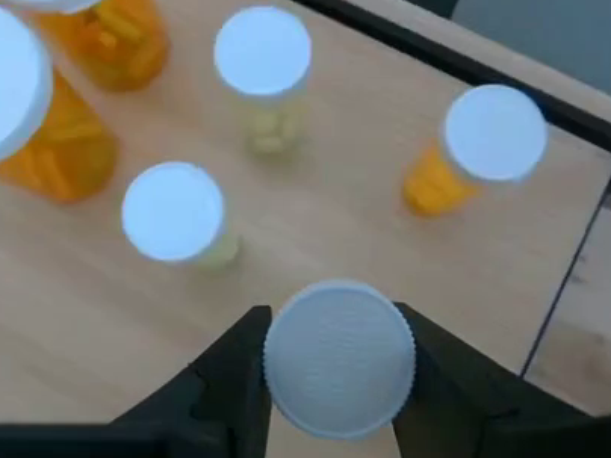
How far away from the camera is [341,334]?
0.282 feet

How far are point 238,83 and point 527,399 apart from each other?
0.099 m

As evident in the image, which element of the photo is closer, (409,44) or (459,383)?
(459,383)

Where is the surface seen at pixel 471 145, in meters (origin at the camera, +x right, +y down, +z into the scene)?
(0.041, -0.021, 0.127)

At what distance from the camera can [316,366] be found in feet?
0.279

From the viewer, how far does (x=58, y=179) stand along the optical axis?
16.6cm

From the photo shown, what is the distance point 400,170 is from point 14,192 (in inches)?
5.89

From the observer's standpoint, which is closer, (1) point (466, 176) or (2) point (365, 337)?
(2) point (365, 337)

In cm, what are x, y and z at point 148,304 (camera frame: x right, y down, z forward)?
(-5.9, 2.8, 18.0)

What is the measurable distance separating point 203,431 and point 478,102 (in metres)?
0.107

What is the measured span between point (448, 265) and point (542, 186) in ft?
0.154

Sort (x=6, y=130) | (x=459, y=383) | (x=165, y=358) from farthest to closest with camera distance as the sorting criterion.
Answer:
(x=165, y=358), (x=6, y=130), (x=459, y=383)

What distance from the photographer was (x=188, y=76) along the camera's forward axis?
0.636ft

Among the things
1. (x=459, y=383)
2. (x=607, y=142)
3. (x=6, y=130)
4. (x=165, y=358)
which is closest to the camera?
(x=459, y=383)

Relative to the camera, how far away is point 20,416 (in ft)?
0.568

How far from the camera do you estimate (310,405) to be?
8.4cm

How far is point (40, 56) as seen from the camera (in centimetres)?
12.2

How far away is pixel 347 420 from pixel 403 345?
0.053ft

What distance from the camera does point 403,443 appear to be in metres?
0.089

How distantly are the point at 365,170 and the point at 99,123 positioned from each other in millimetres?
100

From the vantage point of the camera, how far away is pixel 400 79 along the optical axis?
194 mm

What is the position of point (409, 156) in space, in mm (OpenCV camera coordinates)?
(39, -27, 190)

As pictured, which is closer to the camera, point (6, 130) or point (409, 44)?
point (6, 130)
